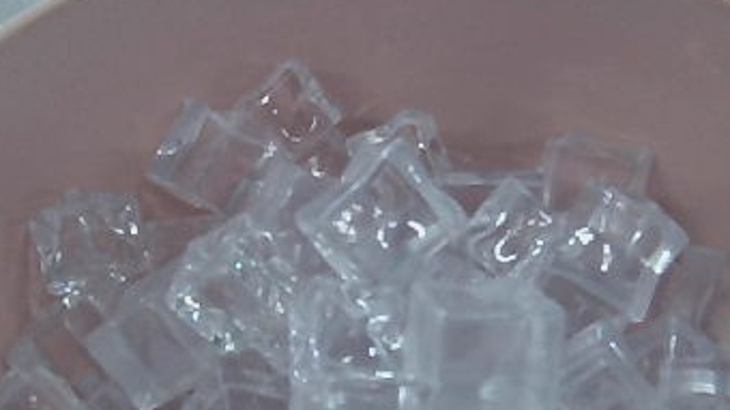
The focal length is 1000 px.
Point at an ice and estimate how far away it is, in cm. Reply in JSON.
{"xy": [482, 342], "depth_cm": 18.5}
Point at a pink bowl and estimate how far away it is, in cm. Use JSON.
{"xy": [524, 37], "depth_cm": 25.0}
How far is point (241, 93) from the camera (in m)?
0.252
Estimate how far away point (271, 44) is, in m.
0.250
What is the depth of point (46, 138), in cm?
21.8
